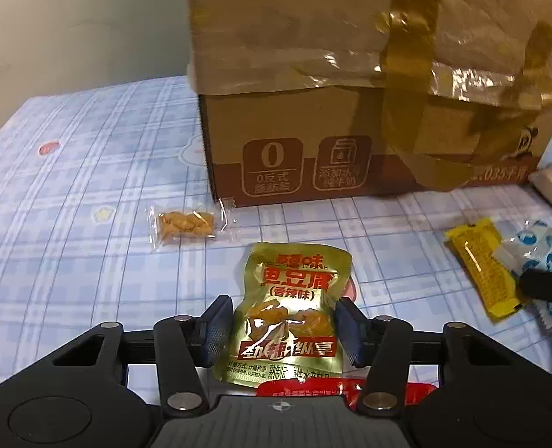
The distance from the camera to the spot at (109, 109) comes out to 33 centimetres.
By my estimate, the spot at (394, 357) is 8 centimetres from the camera.
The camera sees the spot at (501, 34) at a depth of 14 centimetres.
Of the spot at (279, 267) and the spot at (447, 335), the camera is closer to the spot at (447, 335).
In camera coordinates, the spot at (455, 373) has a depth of 6 centimetres.
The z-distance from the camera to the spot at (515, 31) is 13 centimetres.
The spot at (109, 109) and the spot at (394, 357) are 37 centimetres apart.
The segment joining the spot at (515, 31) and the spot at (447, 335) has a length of 18 centimetres.
